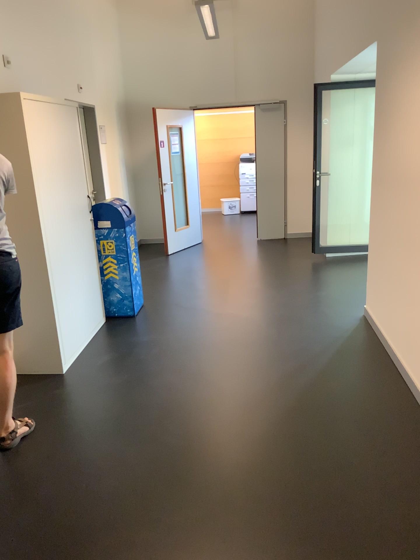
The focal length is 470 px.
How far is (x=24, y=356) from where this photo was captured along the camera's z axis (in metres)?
3.22

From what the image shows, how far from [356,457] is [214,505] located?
0.76 meters

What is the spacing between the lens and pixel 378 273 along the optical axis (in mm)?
3518

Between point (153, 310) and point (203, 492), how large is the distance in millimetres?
2496

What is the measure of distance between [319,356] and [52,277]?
195cm

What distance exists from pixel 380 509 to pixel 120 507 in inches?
44.5

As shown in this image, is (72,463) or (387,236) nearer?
(72,463)

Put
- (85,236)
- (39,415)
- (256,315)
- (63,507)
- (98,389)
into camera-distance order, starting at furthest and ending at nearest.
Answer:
(256,315) → (85,236) → (98,389) → (39,415) → (63,507)

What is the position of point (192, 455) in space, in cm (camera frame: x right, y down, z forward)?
(-9, 91, 239)

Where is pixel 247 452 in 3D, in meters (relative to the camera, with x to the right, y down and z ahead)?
(0.19, 0.89, 2.38)

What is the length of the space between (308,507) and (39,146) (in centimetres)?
262

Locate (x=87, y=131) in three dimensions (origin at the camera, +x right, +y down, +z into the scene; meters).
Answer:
(-1.03, -1.23, 3.88)

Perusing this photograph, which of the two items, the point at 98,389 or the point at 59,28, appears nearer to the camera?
the point at 98,389

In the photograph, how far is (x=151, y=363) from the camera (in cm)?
342

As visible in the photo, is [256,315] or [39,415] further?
[256,315]

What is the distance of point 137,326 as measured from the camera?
13.6 ft

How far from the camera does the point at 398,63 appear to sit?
2.93 metres

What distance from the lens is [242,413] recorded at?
272 centimetres

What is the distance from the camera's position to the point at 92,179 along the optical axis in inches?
158

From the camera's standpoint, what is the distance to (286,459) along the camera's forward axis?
232 cm

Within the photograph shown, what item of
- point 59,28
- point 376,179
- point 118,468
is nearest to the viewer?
point 118,468

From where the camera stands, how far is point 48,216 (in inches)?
124

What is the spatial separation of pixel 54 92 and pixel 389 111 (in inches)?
121
